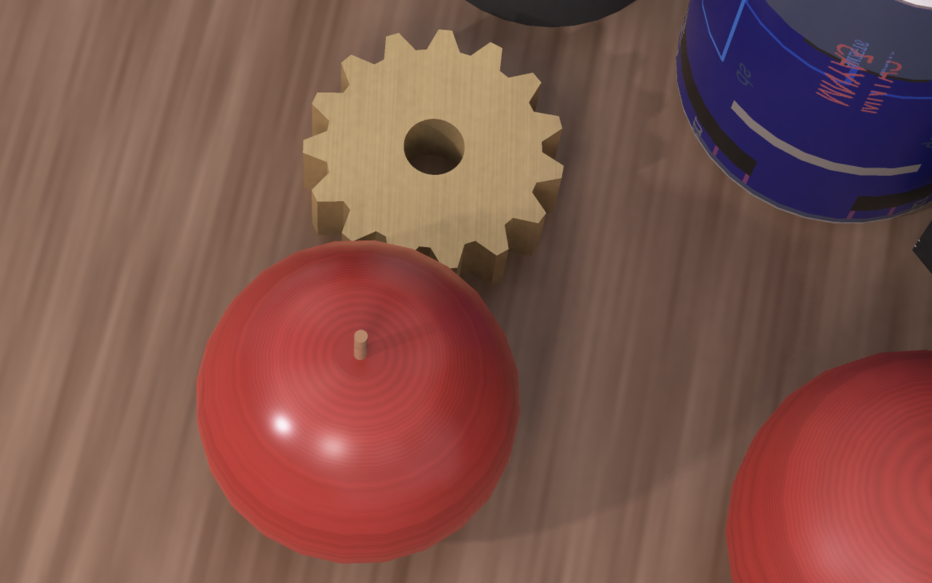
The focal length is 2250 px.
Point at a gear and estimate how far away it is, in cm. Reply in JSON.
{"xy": [447, 125], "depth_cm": 49.1}
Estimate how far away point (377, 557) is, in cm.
44.3
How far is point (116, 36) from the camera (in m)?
0.513
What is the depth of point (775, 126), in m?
0.472
